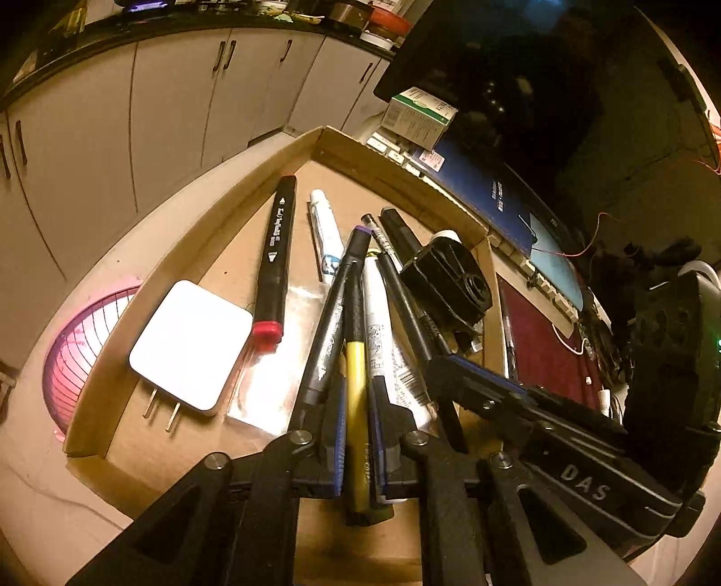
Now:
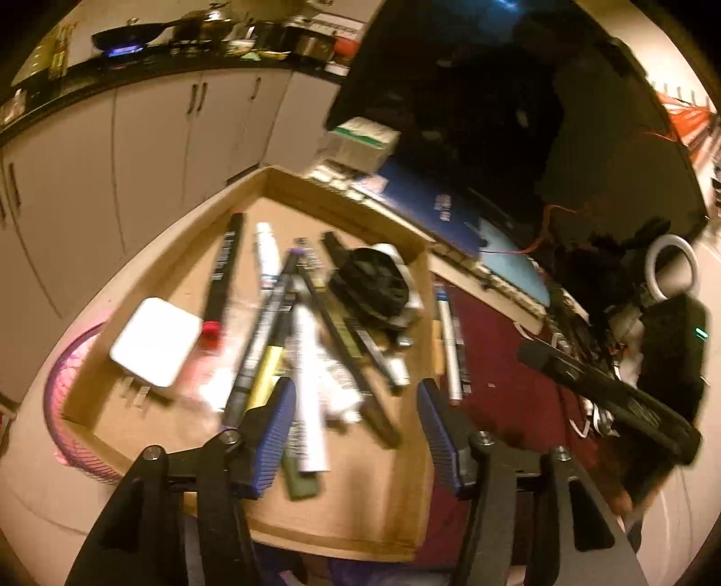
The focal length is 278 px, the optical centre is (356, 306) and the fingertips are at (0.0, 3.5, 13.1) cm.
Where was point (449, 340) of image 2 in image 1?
[502, 342]
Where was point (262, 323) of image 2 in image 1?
[329, 320]
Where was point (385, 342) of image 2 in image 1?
[455, 347]
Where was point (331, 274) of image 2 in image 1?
[405, 263]
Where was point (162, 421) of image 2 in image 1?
[200, 442]
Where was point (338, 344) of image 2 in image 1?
[414, 348]
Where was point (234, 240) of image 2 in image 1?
[284, 210]
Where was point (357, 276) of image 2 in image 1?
[441, 270]
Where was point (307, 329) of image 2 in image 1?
[384, 329]
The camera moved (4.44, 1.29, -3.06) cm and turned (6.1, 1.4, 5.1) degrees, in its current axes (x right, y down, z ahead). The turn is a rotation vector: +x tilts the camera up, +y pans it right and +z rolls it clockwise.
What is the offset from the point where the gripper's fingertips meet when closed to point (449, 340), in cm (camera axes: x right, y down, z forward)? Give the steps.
Match in image 1: (502, 342)
Lens distortion: too large to triangulate
Estimated depth ≈ 27.3 cm
Right of the camera ≈ 9.5 cm
Down from the camera ≈ 3.5 cm
From the fingertips = (right, down, depth) - fingertips = (9.5, 3.5, 27.3) - (0.0, 3.5, 13.1) = (9.5, 0.0, 14.2) cm
Between the fingers? no
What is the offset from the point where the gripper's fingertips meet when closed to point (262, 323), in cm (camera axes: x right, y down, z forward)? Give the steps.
Match in image 1: (329, 320)
Lens distortion: small
With the camera's turn undone = (329, 320) rotated by (-6.1, -1.4, -5.1) degrees = (324, 353)
Parallax in x = 324 - 262 = 62 px
Pixels from centre = 324 - 356 = -32 px
Depth = (focal length · move right - pixels from centre · move ahead) / parallax = (278 · 4.44 - (-32) · (-3.06)) / 62 = (1234.32 - 97.92) / 62 = 1136.4 / 62 = 18.3 cm
Right of the camera ≈ -6.5 cm
Down from the camera ≈ 1.1 cm
From the fingertips = (right, down, depth) - fingertips = (-6.5, 1.1, 18.3) - (0.0, 3.5, 13.1) = (-6.5, -2.4, 5.2) cm
Between the fingers? no
